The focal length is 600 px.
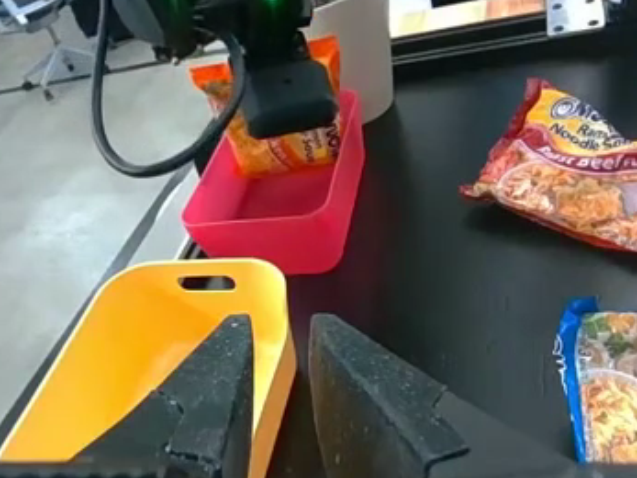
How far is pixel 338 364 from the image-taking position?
0.279 ft

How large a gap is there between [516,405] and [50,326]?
1802 mm

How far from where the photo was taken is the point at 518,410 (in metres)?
0.35

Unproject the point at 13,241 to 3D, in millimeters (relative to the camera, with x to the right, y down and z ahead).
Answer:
(-1270, 12, 2319)

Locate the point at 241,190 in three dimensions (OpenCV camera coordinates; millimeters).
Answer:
(-75, -47, 566)

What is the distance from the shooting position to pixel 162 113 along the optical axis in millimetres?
2847

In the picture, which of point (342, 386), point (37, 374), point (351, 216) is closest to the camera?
point (342, 386)

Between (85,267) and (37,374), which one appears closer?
(37,374)

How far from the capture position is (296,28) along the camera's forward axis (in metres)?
0.39

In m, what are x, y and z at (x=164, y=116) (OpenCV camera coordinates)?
(-0.751, -0.593, 2.804)

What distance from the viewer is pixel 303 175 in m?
0.57

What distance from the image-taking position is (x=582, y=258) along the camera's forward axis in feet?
1.40

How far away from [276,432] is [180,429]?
31.6cm

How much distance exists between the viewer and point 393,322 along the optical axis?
42.5 centimetres

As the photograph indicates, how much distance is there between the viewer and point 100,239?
7.062 ft

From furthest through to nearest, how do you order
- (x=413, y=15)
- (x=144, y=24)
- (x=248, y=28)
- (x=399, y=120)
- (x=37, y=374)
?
(x=37, y=374) → (x=413, y=15) → (x=399, y=120) → (x=248, y=28) → (x=144, y=24)

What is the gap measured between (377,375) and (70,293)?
2068 millimetres

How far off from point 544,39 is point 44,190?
2448mm

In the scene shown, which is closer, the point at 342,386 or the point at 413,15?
the point at 342,386

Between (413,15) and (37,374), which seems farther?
(37,374)

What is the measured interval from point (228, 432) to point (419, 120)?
1.865ft

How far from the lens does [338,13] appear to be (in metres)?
0.54
